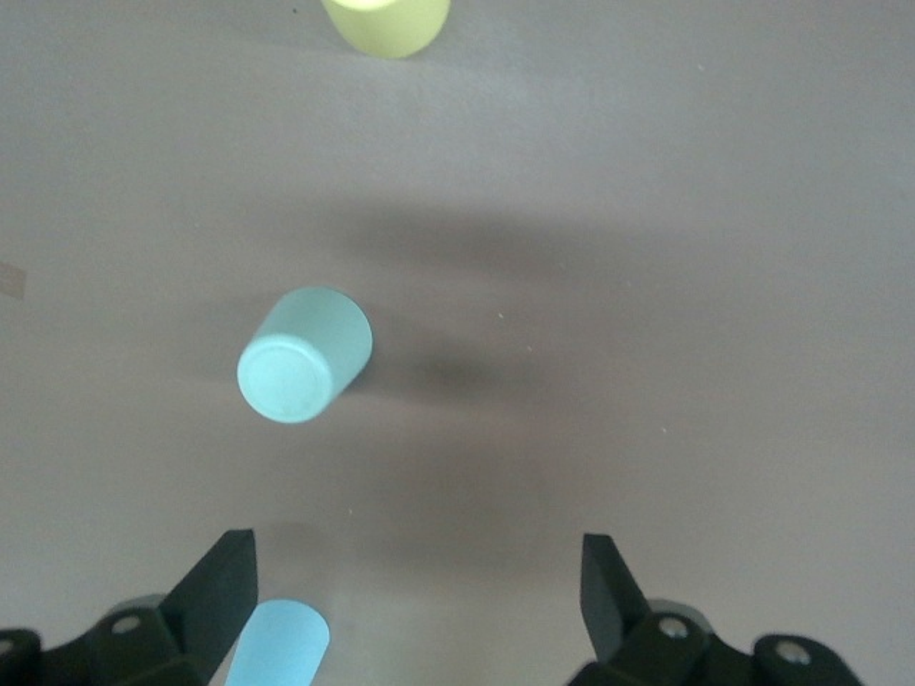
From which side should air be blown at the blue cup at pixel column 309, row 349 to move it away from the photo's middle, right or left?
right
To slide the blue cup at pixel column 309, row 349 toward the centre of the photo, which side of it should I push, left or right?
left
